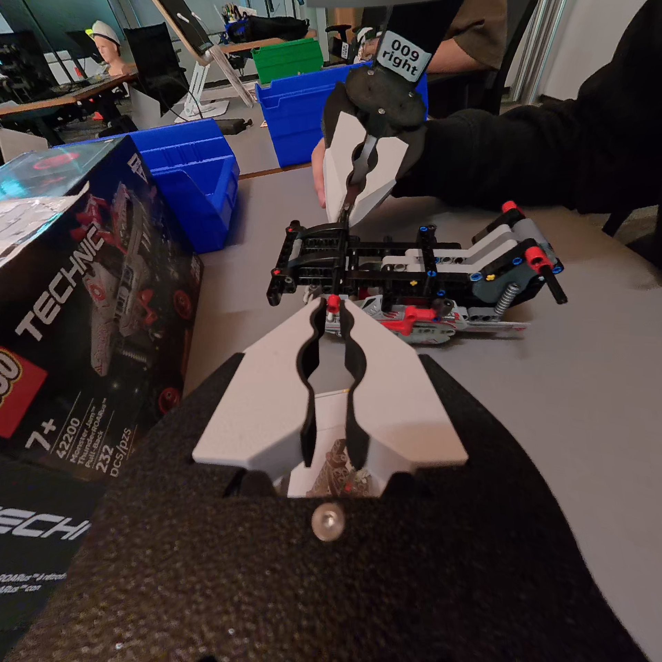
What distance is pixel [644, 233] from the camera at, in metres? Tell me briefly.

From the lens, pixel [644, 233] is about 1.201 metres away.

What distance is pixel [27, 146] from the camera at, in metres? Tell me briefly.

From the lens, pixel [27, 146] is about 2.216 metres away.

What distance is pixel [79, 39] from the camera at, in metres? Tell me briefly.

From the lens, pixel [79, 39] is about 2.840 metres away.

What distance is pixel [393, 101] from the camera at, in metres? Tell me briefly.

From the lens, pixel [393, 101] is about 0.238 metres away.

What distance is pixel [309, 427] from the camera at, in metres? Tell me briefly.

From the lens, pixel [309, 427] is about 0.071 metres away.

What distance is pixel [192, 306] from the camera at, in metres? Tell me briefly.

From the lens, pixel [192, 306] is about 0.283 metres away.

